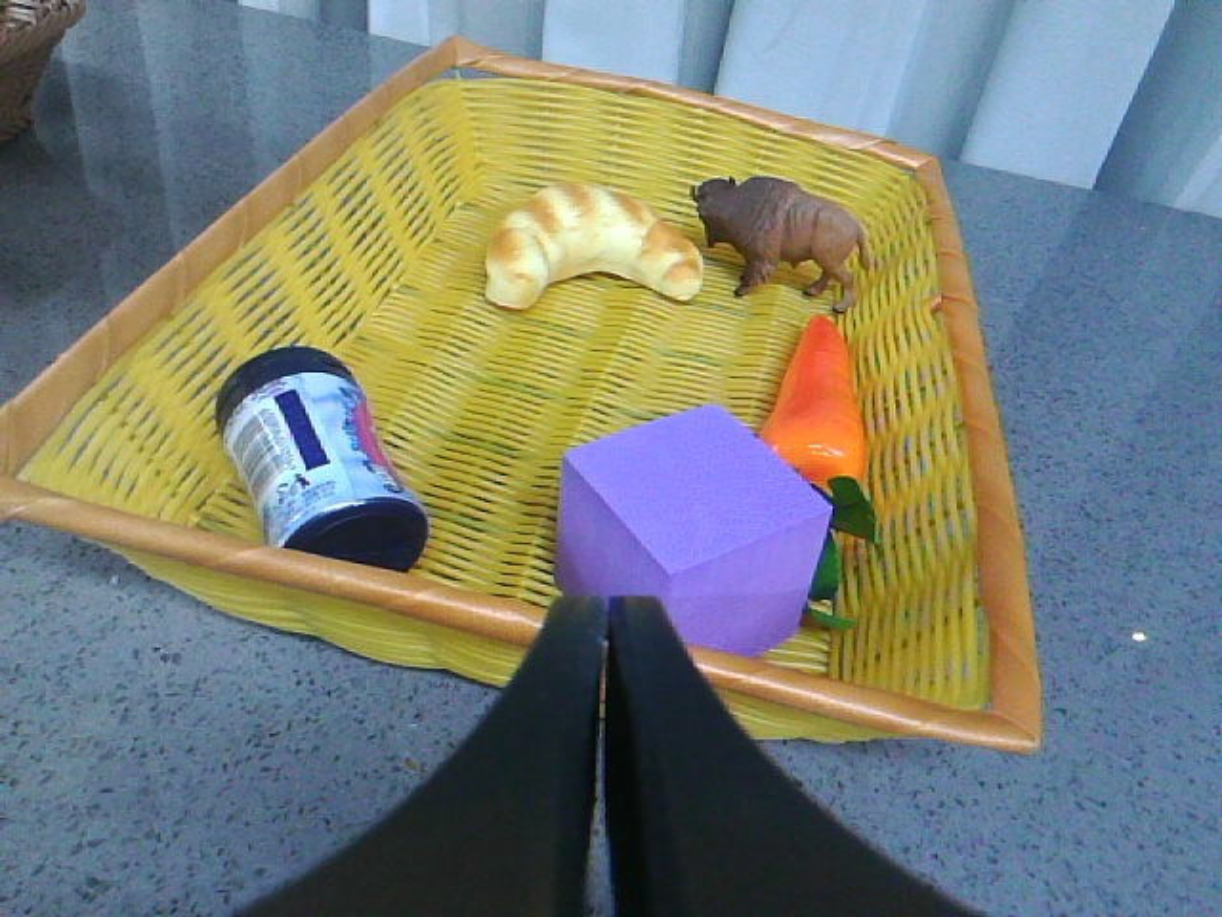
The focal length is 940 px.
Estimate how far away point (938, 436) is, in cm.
34.5
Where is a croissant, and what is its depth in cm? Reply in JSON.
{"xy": [575, 230], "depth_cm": 45.3}
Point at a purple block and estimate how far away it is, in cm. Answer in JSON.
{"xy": [684, 514], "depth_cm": 27.5}
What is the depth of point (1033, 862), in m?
0.283
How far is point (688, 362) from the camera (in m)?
0.439
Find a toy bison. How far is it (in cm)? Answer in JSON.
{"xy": [770, 218], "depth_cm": 45.8}
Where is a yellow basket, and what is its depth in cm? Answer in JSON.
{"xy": [350, 256], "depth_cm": 41.1}
